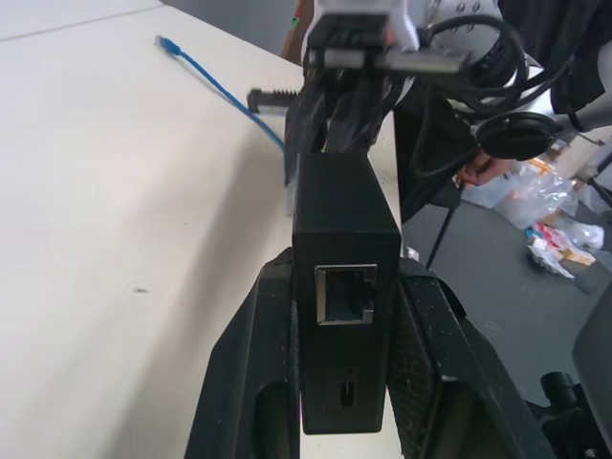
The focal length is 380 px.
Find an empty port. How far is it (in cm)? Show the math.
Position in the image: (344, 294)
Endpoints: (315, 295), (374, 294)
Size in pixels = √((374 - 315)² + (295 - 294)²) = 59 px
Real size ≈ 1.1 cm
Depth = focal length · real size / size in pixels = 380 · 1.1 / 59 = 7.1 cm
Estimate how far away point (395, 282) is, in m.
0.073
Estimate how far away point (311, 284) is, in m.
0.072
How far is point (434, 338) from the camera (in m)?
0.062
